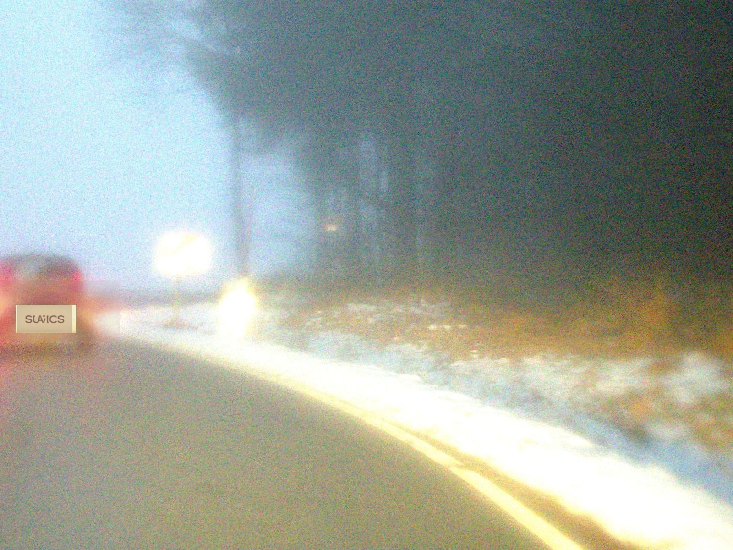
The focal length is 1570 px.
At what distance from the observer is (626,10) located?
21.8 metres

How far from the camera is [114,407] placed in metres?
14.6

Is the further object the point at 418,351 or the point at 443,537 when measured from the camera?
the point at 418,351

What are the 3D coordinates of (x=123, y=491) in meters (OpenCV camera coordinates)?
(-1.52, 1.34, 9.83)

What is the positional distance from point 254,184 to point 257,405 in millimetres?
11322

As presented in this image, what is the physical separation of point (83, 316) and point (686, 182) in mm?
7979

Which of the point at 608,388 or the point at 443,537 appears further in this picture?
the point at 608,388

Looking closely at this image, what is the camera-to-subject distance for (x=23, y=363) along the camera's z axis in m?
20.4

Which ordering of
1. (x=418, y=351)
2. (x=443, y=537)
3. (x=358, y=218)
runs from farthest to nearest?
(x=358, y=218), (x=418, y=351), (x=443, y=537)

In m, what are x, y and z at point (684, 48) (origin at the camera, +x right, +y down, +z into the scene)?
(3.36, -2.38, 16.58)

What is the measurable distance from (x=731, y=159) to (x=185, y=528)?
1172 centimetres

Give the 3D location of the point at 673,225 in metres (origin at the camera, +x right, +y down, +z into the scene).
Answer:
(3.94, -0.63, 20.12)

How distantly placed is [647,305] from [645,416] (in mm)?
8747

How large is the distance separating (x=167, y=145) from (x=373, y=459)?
14.9m

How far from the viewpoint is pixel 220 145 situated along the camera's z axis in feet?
82.8

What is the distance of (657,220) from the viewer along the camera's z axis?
67.6ft

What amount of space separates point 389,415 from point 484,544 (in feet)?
17.7

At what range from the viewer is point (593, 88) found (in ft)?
70.4

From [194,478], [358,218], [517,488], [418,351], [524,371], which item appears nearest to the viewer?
[517,488]

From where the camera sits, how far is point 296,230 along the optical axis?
25.3 m

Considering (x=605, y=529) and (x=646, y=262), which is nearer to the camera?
(x=605, y=529)

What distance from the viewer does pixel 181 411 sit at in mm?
14262

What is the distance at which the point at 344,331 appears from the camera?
27.0 meters
